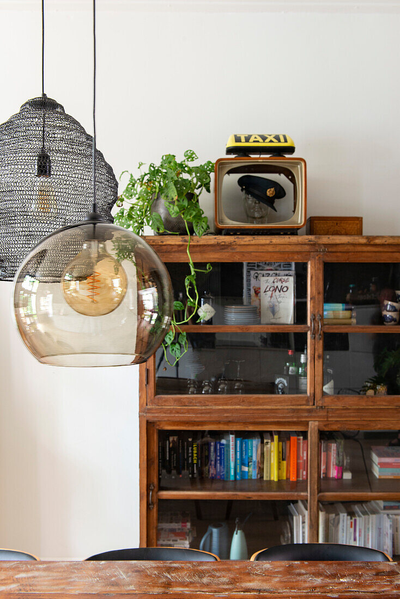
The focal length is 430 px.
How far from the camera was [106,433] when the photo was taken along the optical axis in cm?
229

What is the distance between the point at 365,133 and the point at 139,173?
4.01 ft

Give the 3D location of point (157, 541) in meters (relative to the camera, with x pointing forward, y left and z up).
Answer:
(1.98, 0.19, -1.10)

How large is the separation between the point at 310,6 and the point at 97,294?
234cm

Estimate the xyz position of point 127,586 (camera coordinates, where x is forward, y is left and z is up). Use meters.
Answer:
(1.18, 0.20, -0.78)

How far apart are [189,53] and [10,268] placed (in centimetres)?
178

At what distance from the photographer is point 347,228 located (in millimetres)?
2027

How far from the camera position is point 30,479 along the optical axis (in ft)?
7.55

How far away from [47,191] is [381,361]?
64.9 inches

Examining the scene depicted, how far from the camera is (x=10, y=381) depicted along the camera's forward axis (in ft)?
7.54

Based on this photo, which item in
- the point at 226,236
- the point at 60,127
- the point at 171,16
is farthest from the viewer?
the point at 171,16

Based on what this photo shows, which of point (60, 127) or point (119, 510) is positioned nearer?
point (60, 127)

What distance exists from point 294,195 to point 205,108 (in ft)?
2.24

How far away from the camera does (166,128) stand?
2287 millimetres

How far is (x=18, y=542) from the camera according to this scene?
2299 mm

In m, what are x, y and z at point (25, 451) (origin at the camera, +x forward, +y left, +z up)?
(2.30, 0.93, -0.81)

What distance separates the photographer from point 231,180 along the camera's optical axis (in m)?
2.12

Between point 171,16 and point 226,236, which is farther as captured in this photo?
point 171,16

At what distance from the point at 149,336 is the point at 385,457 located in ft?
5.76

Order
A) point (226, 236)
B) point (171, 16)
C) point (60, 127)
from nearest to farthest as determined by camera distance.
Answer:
point (60, 127) < point (226, 236) < point (171, 16)

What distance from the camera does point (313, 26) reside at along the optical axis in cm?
229

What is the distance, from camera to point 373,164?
7.57 feet
